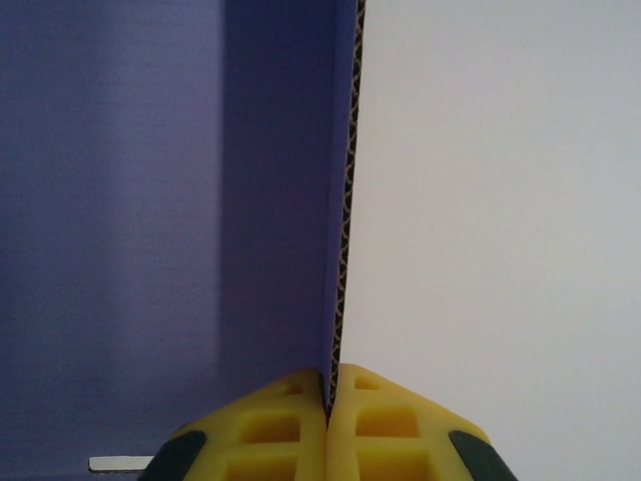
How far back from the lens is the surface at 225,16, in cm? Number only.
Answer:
8.6
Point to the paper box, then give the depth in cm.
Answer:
149,199, 9.2 centimeters
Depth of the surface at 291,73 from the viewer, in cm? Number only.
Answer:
9.0
